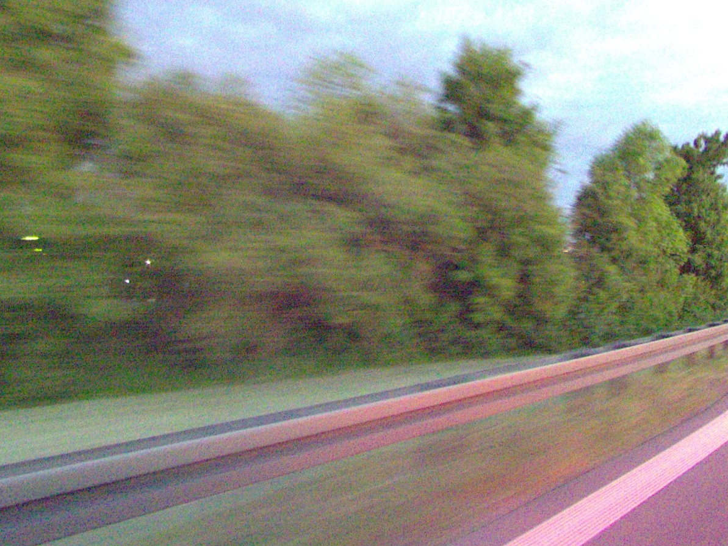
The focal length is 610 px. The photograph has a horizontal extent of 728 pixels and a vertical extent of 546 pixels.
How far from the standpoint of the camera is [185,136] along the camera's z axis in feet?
37.7

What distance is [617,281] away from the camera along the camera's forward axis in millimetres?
21064

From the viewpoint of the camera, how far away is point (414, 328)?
1573cm

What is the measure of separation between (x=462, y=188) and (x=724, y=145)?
865 inches

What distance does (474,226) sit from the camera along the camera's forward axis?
639 inches

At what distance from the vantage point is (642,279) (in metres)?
21.9

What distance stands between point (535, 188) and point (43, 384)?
12.8m

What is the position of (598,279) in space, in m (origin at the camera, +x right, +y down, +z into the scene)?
(7.73, 0.19, 21.10)

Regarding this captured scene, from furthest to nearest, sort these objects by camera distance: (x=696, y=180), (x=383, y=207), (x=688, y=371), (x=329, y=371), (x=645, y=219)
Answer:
(x=696, y=180) → (x=645, y=219) → (x=329, y=371) → (x=383, y=207) → (x=688, y=371)

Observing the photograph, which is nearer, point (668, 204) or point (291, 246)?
point (291, 246)

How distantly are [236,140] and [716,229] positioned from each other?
25334mm

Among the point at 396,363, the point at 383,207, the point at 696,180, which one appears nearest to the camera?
the point at 383,207

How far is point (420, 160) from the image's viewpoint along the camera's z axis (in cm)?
1723

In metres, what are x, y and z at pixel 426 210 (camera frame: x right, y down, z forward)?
(1.28, -1.27, 12.92)

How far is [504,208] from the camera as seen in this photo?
16.1m

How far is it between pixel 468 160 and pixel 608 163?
1196 centimetres

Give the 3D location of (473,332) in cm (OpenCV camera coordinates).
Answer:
(279, 149, 1611)

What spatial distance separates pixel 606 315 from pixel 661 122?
29.2ft

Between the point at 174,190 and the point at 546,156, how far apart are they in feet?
30.0

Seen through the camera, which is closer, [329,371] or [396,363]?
[329,371]

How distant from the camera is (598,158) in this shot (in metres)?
26.1

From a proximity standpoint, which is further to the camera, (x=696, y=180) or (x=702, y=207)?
(x=696, y=180)

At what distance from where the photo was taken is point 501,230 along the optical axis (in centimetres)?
1778
